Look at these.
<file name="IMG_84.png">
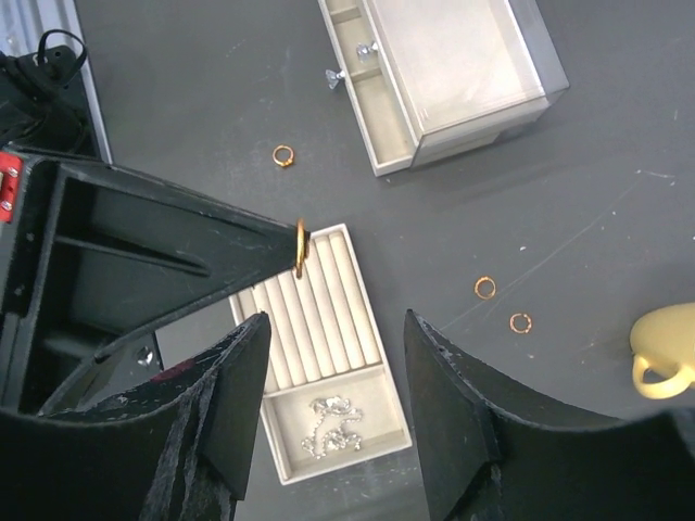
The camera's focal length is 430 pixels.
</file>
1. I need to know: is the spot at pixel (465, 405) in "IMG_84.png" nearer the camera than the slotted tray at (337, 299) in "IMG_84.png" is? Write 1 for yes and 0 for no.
1
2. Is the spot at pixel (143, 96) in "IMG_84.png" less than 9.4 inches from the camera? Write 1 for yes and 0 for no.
0
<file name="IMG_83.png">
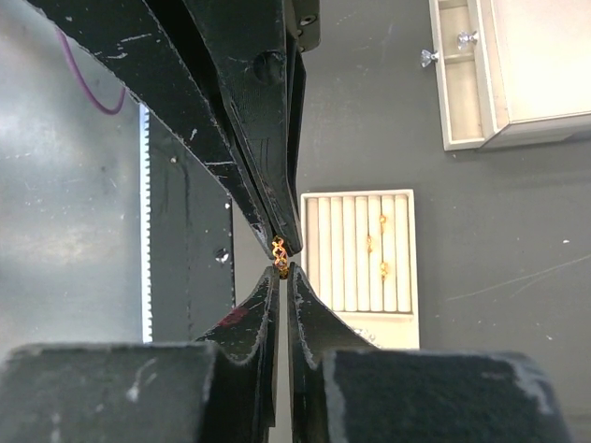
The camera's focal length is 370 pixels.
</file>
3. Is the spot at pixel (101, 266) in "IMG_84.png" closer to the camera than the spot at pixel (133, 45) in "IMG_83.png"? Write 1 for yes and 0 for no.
0
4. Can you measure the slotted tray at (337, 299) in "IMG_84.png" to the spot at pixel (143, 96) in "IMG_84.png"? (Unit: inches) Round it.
approximately 12 inches
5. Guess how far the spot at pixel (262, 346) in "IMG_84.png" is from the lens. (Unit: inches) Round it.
approximately 5 inches
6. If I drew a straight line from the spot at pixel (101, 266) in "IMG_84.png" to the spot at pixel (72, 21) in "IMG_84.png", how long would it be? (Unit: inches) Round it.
approximately 19 inches
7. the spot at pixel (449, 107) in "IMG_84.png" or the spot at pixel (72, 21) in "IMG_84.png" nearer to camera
the spot at pixel (449, 107) in "IMG_84.png"
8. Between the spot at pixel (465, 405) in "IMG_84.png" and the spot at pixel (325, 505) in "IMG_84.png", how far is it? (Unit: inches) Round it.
approximately 17 inches
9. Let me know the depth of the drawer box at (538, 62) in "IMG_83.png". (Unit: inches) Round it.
approximately 16 inches
